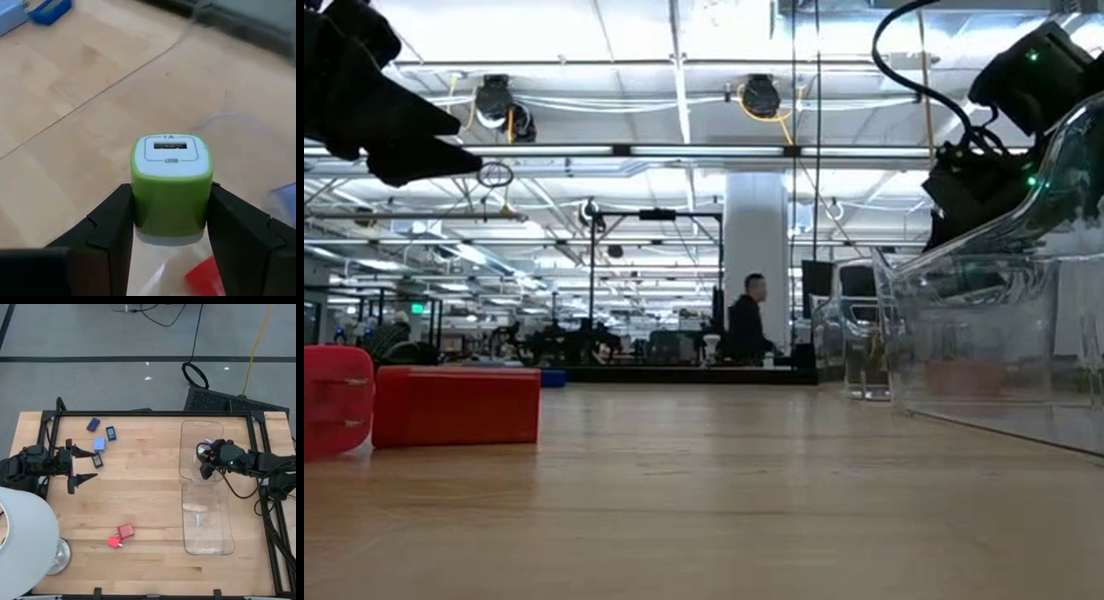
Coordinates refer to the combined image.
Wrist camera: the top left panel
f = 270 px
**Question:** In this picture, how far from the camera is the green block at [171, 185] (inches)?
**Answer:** 3.4 in

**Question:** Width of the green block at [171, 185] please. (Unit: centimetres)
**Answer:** 2.7 cm

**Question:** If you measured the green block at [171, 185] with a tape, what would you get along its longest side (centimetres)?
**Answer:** 4.2 cm

